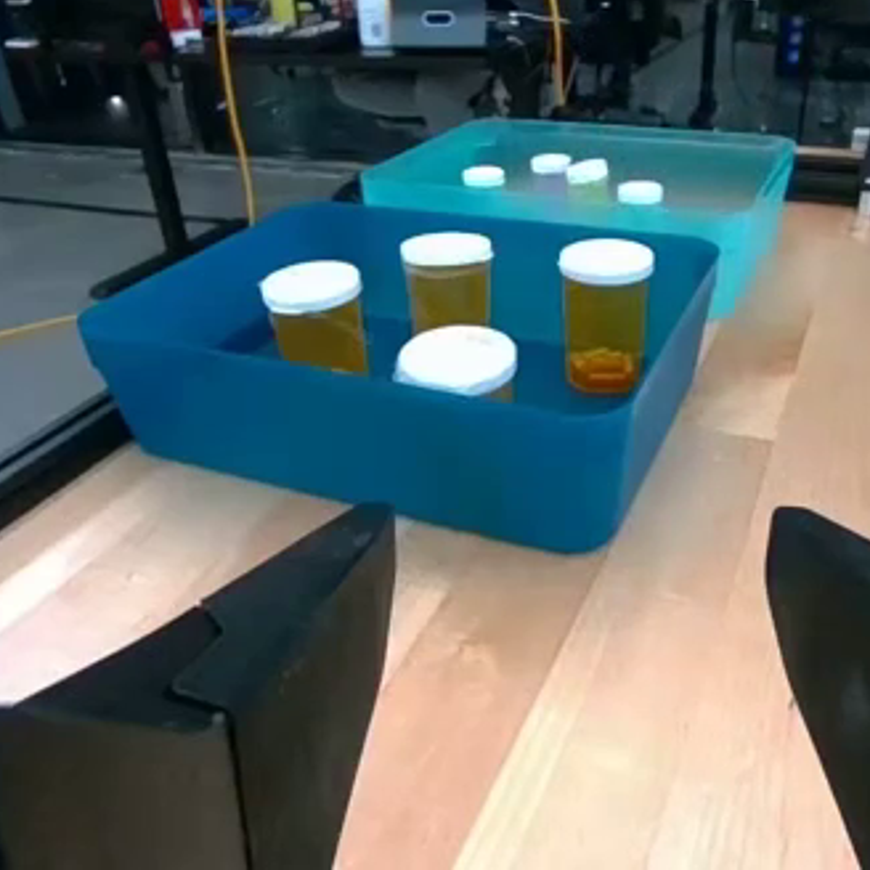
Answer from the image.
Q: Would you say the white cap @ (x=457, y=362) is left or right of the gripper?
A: Left, that's it.
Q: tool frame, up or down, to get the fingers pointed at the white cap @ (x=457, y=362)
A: Move down.
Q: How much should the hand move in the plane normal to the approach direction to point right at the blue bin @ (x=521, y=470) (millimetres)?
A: It's 6 mm to the left and 73 mm down.
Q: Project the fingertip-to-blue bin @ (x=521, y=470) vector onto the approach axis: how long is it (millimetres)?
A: Estimated 186 mm.
